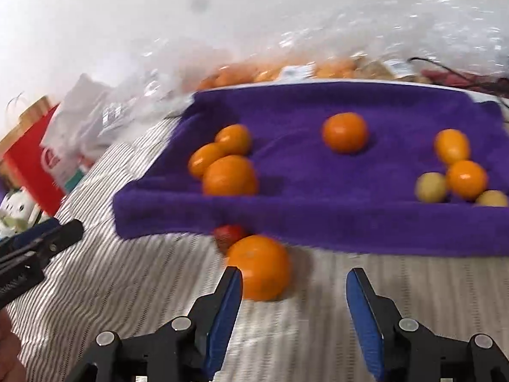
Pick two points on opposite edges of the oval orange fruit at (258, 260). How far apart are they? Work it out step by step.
Real span ≈ 4.0 cm
Opposite edges: (247, 236), (275, 297)
Span in pixels = √((275 − 247)² + (297 − 236)²) = 67 px
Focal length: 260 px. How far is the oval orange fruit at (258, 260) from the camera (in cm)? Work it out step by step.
Depth = focal length × real span / span in pixels = 260 × 4.0 / 67 = 15.5 cm
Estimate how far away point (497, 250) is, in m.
0.14
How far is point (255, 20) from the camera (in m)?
0.39
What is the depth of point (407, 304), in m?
0.14
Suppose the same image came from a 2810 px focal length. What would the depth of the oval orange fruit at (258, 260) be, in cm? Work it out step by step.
Depth = focal length × real span / span in pixels = 2810 × 4.0 / 67 = 167.8 cm
